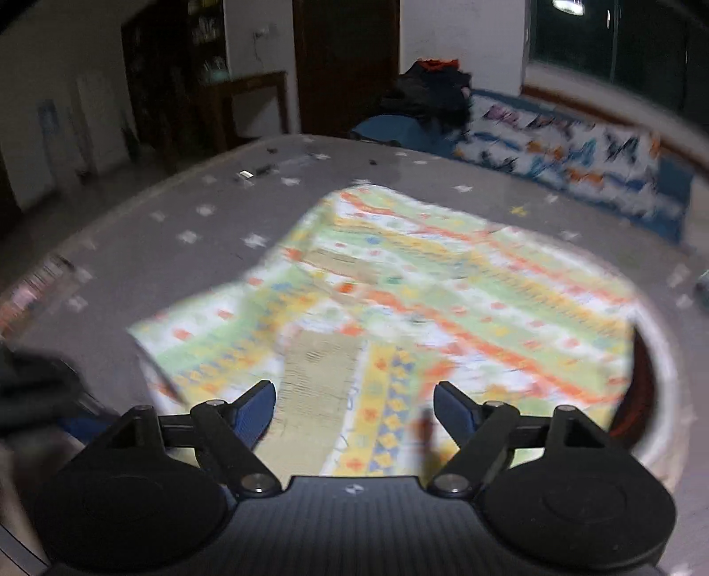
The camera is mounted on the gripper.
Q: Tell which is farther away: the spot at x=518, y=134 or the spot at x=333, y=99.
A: spot at x=333, y=99
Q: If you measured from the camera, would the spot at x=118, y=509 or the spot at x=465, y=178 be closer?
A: spot at x=118, y=509
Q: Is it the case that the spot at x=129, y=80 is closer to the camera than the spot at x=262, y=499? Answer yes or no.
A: no
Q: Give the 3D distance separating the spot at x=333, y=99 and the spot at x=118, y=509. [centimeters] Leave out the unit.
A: 264
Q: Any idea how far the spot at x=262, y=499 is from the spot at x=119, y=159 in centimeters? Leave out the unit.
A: 472
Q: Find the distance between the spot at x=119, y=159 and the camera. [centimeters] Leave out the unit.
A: 313
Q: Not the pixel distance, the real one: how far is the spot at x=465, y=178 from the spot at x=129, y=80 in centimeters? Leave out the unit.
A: 470
